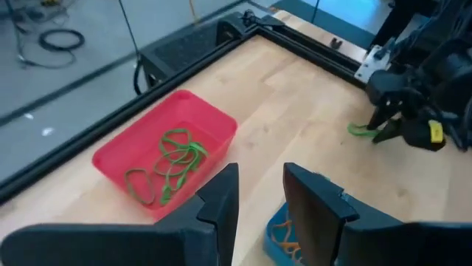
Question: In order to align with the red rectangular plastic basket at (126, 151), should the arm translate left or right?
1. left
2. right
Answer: 1

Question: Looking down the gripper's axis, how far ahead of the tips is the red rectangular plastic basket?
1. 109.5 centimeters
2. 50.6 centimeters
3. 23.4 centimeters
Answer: 3

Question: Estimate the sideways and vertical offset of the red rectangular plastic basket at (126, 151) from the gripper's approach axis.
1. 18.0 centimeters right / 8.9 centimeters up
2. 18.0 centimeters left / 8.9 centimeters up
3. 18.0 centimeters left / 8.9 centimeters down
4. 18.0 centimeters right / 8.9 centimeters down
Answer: 3

